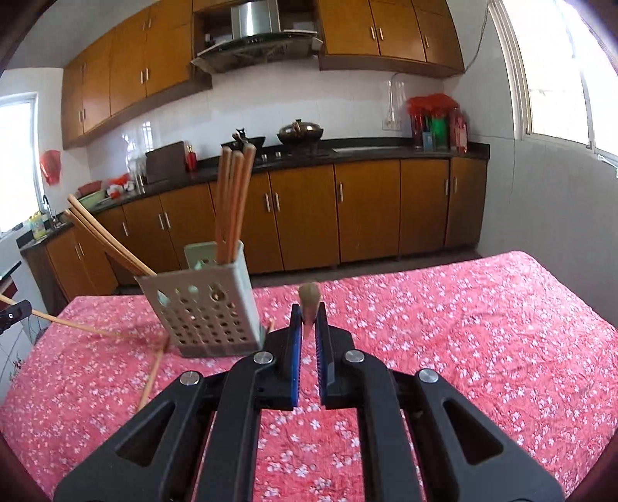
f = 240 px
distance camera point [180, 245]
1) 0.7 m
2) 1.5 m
2
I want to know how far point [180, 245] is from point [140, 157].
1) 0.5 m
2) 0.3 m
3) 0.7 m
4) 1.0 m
4
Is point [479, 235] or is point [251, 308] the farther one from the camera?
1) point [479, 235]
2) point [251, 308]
1
